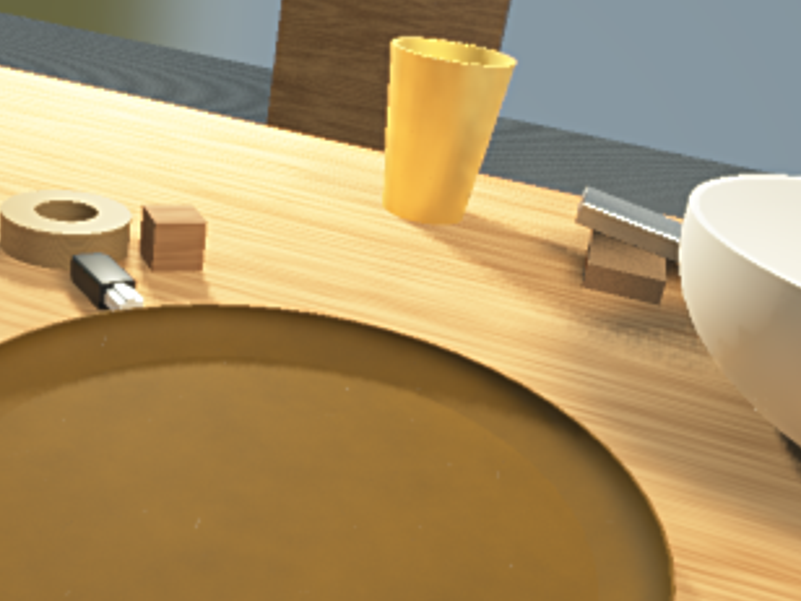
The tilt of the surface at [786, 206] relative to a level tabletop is 83 degrees.
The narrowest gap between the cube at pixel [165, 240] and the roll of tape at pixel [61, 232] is 0.5 cm.
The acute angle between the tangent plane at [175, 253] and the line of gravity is 0 degrees.
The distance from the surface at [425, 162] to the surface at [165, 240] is 19.2 cm.
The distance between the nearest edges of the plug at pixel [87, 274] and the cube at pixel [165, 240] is 2.5 cm.
